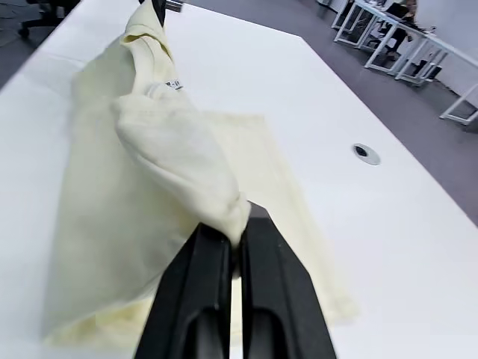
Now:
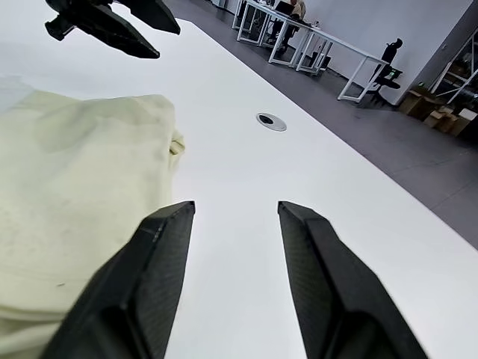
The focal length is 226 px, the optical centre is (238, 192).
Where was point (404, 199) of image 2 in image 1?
out of view
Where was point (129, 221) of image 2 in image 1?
hidden
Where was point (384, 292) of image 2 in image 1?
on the gripper
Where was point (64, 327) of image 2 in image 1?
on the gripper
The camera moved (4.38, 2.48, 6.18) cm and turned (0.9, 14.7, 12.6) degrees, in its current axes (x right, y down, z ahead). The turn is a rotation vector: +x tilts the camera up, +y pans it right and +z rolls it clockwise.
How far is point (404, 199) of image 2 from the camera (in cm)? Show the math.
In image 1: out of view, so can't triangulate
Depth ≈ 35.1 cm
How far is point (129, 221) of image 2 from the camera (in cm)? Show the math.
In image 1: hidden, so can't triangulate
Depth ≈ 16.5 cm
